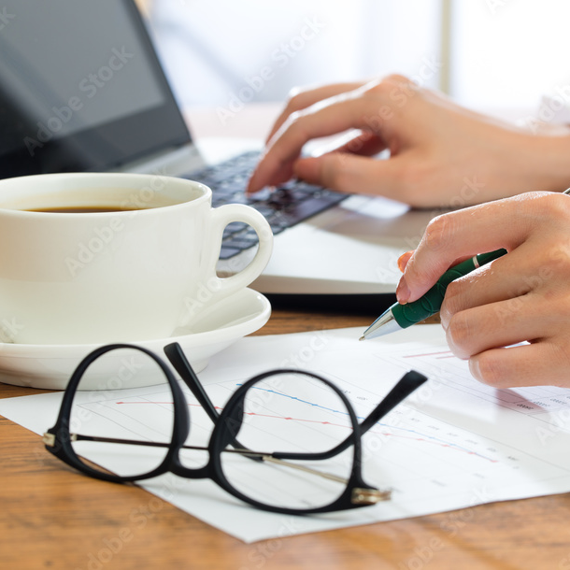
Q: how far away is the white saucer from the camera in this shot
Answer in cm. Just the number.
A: 50.9
